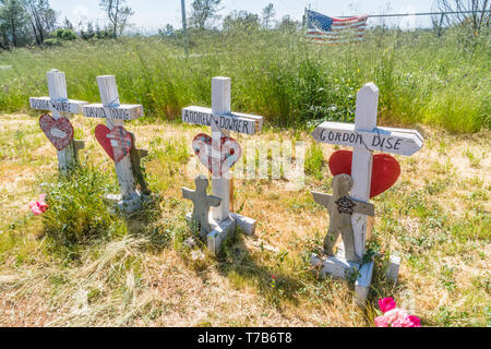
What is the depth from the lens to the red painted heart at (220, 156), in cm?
238.9
